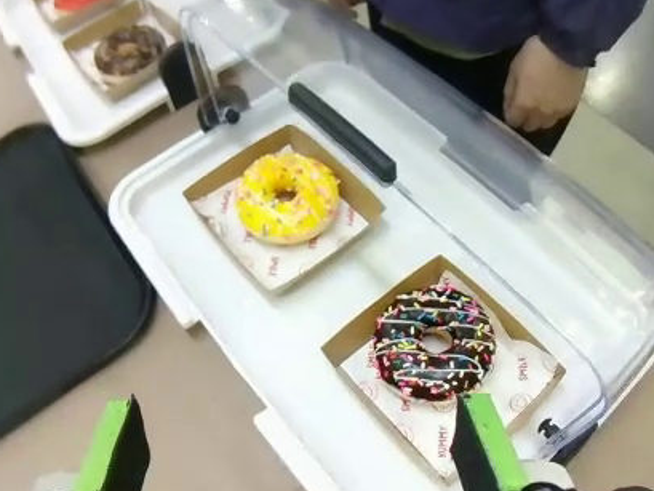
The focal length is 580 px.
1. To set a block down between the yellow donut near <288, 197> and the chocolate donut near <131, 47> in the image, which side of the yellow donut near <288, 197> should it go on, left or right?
left
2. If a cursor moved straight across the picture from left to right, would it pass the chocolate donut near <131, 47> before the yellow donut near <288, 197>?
yes
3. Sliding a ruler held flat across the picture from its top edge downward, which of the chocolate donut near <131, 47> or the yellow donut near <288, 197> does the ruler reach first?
the chocolate donut
